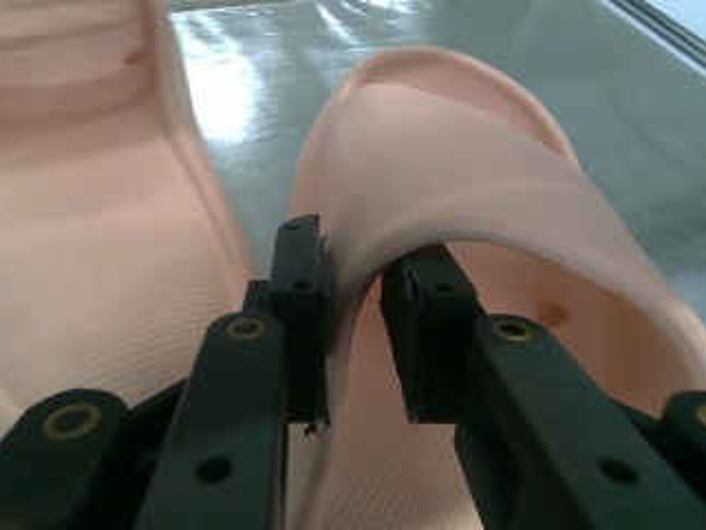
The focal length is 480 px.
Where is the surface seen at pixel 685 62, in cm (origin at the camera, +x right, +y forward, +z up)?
(21.7, 32.7, 13.3)

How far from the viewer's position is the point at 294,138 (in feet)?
0.729

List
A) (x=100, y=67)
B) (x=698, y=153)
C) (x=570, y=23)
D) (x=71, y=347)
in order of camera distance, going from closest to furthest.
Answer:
(x=71, y=347) → (x=100, y=67) → (x=698, y=153) → (x=570, y=23)

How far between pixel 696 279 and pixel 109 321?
23.3 cm

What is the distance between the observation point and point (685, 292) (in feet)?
0.690

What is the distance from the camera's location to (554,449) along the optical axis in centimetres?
5.3

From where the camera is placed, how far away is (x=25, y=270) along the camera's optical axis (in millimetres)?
127

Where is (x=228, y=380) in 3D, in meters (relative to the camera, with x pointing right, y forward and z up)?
(-0.017, 0.062, -0.015)

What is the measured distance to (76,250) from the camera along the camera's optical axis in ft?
0.438

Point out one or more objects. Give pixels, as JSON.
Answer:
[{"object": "pink slide", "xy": [473, 221]}]

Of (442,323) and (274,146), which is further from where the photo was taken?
(274,146)

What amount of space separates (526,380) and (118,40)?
0.215 meters

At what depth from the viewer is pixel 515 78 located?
282mm

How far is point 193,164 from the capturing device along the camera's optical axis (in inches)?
6.46

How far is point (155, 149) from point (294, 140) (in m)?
0.072

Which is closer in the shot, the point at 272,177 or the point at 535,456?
the point at 535,456

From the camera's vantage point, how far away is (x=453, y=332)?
0.262 ft
